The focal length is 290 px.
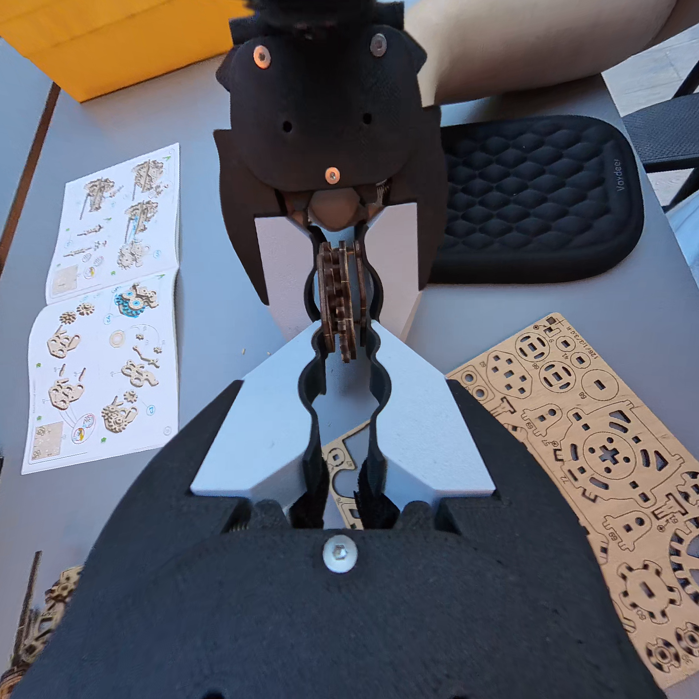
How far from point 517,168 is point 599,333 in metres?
0.123

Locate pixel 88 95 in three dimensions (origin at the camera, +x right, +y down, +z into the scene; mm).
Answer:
(-320, -312, 360)

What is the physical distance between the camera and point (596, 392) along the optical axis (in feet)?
0.553

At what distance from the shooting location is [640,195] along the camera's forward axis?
0.183 metres

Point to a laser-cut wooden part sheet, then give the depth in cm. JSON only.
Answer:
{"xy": [567, 473], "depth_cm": 16.1}

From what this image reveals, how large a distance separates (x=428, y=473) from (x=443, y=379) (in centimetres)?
3.6

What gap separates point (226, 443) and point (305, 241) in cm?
9.5

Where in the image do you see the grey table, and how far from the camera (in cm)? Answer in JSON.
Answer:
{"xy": [212, 196], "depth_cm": 27.8}

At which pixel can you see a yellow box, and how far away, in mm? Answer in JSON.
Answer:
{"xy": [113, 41], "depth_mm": 314}

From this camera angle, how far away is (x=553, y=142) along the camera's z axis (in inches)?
7.90

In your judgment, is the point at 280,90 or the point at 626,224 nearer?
the point at 280,90

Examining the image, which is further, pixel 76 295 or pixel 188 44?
pixel 188 44

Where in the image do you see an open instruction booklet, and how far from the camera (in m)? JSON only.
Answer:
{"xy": [109, 302], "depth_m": 0.258}

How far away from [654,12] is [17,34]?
1.826 ft

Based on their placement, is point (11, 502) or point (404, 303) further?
point (11, 502)

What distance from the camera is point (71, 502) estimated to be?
0.218 meters

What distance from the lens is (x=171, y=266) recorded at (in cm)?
26.0

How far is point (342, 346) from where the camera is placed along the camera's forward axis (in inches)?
4.74

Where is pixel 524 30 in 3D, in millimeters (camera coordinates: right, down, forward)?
(113, -206, 189)

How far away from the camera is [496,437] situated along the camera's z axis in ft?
0.247

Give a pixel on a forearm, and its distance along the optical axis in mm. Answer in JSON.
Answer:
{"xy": [529, 49], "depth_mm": 198}

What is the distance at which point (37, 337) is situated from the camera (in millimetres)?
260
